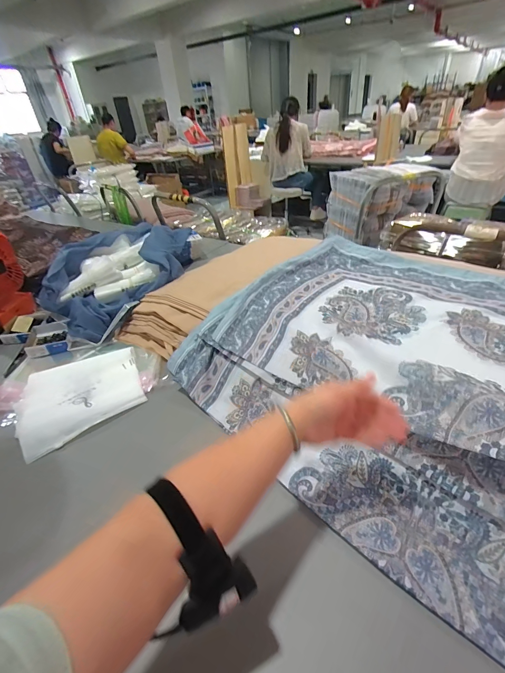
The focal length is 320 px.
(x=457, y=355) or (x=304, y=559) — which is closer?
(x=304, y=559)

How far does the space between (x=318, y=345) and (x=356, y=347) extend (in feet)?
0.221

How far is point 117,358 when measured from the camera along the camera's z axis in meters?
0.757

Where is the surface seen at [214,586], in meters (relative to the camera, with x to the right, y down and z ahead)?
(-0.034, 0.224, 0.284)

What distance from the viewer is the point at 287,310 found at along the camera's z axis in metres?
0.685

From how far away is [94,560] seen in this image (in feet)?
0.795

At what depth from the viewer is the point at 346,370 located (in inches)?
21.27

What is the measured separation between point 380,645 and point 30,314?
3.674ft

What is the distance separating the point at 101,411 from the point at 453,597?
620 mm

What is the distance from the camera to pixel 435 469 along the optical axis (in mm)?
435

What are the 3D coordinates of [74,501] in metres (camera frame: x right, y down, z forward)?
(-0.322, 0.299, 0.575)

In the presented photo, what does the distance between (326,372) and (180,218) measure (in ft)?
5.257

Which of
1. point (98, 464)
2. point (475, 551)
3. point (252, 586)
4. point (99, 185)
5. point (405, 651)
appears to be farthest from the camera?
point (99, 185)

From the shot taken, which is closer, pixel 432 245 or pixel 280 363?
pixel 280 363

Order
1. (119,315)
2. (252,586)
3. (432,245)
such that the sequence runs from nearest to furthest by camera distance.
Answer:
(252,586) → (119,315) → (432,245)

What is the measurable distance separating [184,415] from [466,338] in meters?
0.566

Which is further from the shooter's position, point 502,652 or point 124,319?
point 124,319

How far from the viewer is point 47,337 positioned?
0.849 meters

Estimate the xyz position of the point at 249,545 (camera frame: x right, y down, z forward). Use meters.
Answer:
(-0.005, 0.276, 0.419)

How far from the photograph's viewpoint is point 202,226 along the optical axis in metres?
1.619

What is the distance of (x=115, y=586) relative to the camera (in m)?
0.238

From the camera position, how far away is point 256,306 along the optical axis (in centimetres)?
71.4

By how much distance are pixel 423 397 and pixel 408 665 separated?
29.9cm
